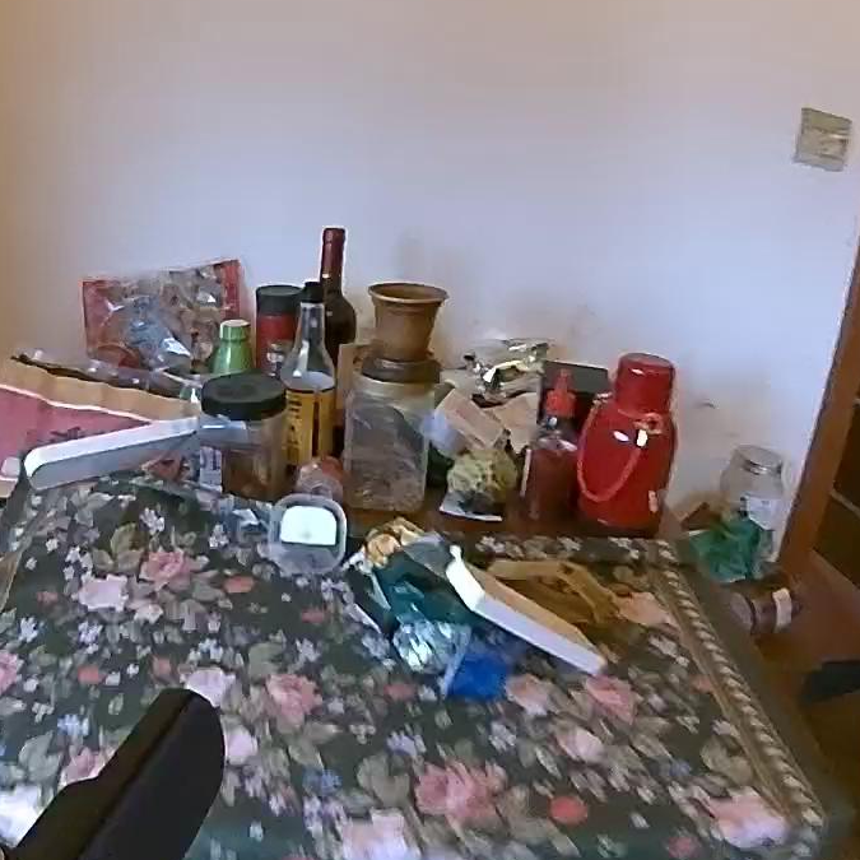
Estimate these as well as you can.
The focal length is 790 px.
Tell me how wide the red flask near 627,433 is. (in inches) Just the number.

4.1

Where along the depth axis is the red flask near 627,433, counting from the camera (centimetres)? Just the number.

82.4

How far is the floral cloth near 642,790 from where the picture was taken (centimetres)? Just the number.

52.9

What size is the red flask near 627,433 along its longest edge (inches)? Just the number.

7.7

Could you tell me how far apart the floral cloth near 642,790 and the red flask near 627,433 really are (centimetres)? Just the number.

40.0

